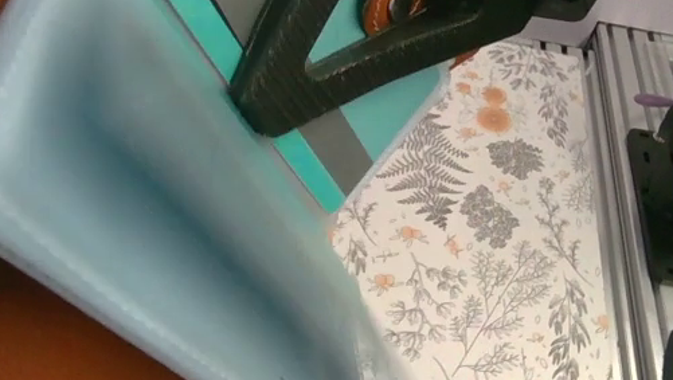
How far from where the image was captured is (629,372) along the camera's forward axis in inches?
18.90

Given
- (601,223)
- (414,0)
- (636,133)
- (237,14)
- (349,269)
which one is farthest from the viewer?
(636,133)

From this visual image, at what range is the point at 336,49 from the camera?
0.137 meters

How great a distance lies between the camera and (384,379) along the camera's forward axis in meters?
0.473

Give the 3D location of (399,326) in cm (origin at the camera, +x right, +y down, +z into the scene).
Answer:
(5.5, 11.5, 49.9)

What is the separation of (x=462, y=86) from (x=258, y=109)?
0.596 metres

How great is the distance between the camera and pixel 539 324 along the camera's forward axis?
503 mm

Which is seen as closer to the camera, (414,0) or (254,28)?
(254,28)

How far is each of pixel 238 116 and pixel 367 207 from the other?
1.489 feet

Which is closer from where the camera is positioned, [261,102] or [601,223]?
[261,102]

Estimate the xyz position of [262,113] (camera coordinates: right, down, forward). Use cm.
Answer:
(-1.5, -1.6, 12.4)

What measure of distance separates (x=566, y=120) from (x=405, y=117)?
562 mm

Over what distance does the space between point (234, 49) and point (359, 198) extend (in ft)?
1.513

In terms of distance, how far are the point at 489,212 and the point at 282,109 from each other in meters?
0.479

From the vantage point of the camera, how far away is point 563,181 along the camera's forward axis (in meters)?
0.602

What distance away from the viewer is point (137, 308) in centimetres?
6.5

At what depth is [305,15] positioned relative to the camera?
4.67 inches

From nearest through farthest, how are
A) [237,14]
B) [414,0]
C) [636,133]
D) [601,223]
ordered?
[237,14], [414,0], [601,223], [636,133]

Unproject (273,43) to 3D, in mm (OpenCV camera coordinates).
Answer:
(-13, -30, 118)

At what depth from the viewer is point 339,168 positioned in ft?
0.494

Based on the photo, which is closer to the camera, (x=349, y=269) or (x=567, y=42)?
(x=349, y=269)

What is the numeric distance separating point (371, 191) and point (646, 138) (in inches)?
12.87

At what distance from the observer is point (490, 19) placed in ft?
0.465
